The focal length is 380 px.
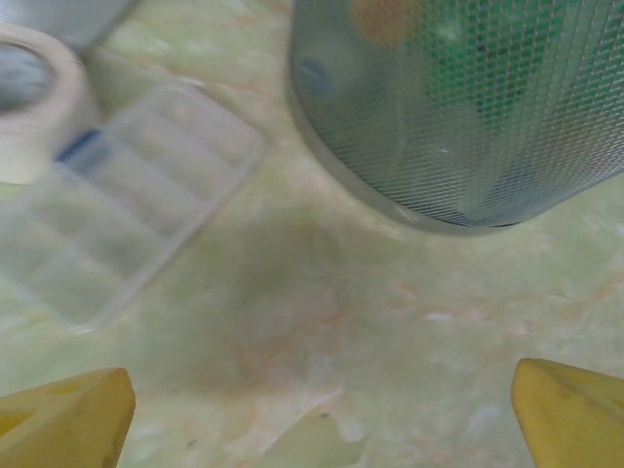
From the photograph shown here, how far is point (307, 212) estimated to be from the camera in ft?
0.711

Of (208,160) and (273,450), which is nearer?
(273,450)

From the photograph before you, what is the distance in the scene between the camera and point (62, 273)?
167mm

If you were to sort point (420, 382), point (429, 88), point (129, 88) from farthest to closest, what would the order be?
point (129, 88) → point (420, 382) → point (429, 88)

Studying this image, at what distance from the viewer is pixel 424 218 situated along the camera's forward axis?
0.722ft

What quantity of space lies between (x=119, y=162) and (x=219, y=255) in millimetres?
68

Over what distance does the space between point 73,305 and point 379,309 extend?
14.7 centimetres

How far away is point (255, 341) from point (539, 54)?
160 millimetres

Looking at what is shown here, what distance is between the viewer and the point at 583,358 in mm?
224

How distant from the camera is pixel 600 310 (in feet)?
0.790

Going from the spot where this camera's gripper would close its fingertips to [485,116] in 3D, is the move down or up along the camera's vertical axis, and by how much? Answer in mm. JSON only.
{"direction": "up", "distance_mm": 82}

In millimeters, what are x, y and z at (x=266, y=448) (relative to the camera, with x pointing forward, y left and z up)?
(166, 21, -94)

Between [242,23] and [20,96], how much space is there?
0.151 m

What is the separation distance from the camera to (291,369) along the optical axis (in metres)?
0.182

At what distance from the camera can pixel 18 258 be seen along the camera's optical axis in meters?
0.167

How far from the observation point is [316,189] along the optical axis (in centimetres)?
22.4

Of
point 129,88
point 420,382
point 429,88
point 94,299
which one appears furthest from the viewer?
point 129,88

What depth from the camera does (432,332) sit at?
0.678 feet

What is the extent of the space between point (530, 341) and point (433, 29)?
18.1 centimetres

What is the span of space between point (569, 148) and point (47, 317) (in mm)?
230

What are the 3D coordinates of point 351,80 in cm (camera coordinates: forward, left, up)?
(17.4, -1.7, 7.1)

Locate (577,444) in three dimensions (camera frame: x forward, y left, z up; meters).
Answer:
(0.072, -0.050, -0.040)

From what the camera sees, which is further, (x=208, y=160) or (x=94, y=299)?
(x=208, y=160)

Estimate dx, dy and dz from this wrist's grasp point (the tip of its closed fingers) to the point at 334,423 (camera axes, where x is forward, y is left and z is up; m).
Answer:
(0.084, -0.008, -0.052)

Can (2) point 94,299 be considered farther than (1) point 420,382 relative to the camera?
No

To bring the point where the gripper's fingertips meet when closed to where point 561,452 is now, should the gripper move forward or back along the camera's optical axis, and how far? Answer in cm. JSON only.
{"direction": "back", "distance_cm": 1.7}

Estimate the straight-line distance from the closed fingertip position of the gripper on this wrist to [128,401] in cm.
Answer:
4.8
